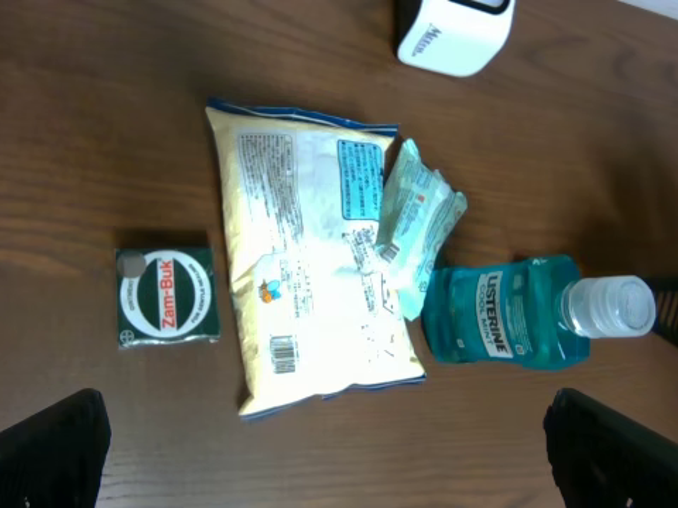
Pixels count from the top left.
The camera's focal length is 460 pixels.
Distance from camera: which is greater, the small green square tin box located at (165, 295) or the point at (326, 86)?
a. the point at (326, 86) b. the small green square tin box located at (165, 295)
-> a
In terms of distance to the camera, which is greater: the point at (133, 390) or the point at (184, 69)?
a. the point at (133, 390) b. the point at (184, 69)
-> b
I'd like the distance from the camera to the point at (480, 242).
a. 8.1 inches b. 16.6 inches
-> b
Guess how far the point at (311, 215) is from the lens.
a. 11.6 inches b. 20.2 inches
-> a
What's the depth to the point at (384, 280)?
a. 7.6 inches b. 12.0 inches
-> b
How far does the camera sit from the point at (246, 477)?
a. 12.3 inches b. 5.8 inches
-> a
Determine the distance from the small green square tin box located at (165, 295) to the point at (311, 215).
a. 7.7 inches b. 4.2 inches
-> b
